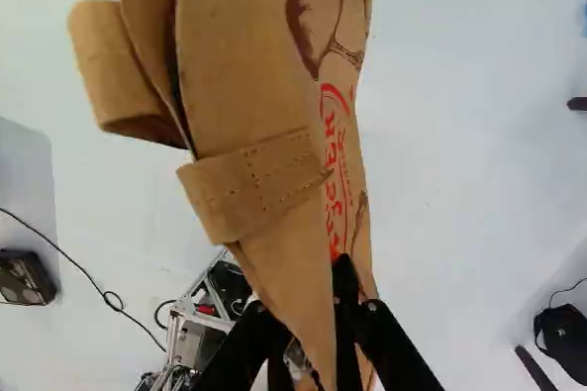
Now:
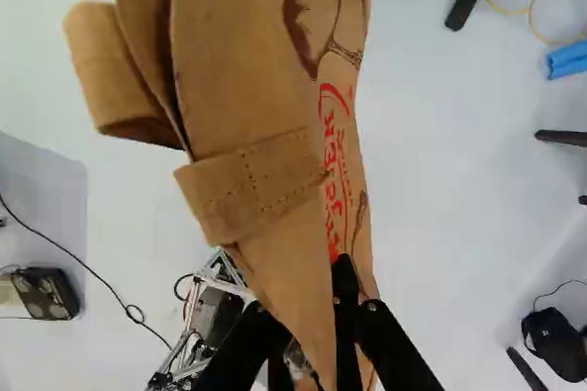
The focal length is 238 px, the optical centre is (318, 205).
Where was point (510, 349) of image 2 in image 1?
[519, 348]
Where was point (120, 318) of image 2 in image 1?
[98, 305]
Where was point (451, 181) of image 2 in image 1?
[465, 159]
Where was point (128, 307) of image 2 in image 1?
[105, 293]
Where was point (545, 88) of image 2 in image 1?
[583, 47]
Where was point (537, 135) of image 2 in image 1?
[569, 104]
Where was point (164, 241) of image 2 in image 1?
[139, 223]
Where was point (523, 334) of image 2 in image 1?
[534, 332]
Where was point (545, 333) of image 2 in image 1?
[561, 332]
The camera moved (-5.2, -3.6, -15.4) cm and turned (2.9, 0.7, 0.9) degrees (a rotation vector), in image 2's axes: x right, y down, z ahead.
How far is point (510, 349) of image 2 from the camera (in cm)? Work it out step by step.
In image 1: (519, 348)
Lens distortion: small
Without the rotation = (519, 348) rotated by (-2.9, -0.7, -0.9) degrees = (523, 360)
Parallax in x = 523 - 510 = 13 px
Pixels from centre = 523 - 318 = 205 px
Depth = (focal length · move right - pixels from centre · move ahead) / parallax = (238 · (-5.2) - 205 · (-15.4)) / 13 = (-1237.6 - (-3157)) / 13 = 1919.4 / 13 = 147.6 cm
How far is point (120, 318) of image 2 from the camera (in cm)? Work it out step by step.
In image 1: (98, 305)
Lens distortion: small
Without the rotation = (98, 305) rotated by (-2.9, -0.7, -0.9) degrees = (89, 324)
Parallax in x = 89 - 120 = -31 px
Pixels from centre = 89 - 318 = -229 px
Depth = (focal length · move right - pixels from centre · move ahead) / parallax = (238 · (-5.2) - (-229) · (-15.4)) / (-31) = (-1237.6 - 3526.6) / (-31) = -4764.2 / (-31) = 153.7 cm
